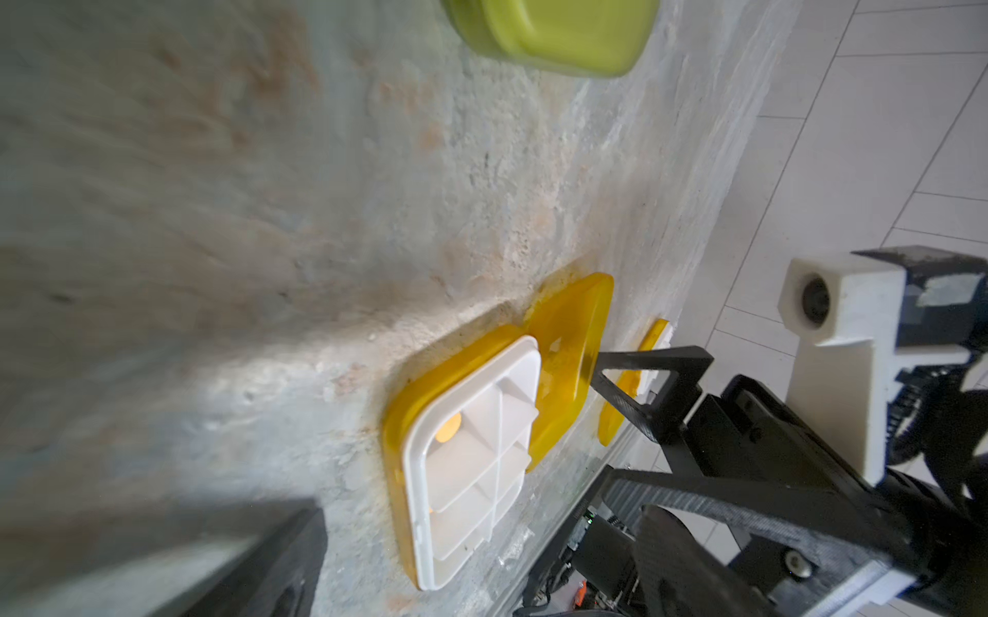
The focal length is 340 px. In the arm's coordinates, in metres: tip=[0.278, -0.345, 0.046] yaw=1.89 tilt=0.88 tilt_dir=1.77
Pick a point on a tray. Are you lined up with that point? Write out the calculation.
Tray: at (470, 459)
Where the gripper would land if lowered vertically: (435, 480)
Gap right in the image ~ 0.017 m
Gap up in the image ~ -0.009 m (measured in the arm's xy plane; from this camera angle, the point appears above the landing spot)
Image right, in the arm's axes = (cos(yaw), sin(yaw)) = (cos(1.89), sin(1.89)) = (-0.314, 0.949)
Image up, in the arm's axes = (-sin(yaw), cos(yaw)) = (-0.949, -0.314)
Move = gap right * image right + gap up * image up = 0.017 * (-0.314, 0.949) + (-0.009) * (-0.949, -0.314) = (0.003, 0.019) m
New position = tip + move = (0.278, -0.345) + (0.003, 0.019) = (0.281, -0.326) m
Distance to move = sqrt(0.003**2 + 0.019**2) = 0.019 m
Lined up (within 0.02 m)? 0.019 < 0.02, so yes
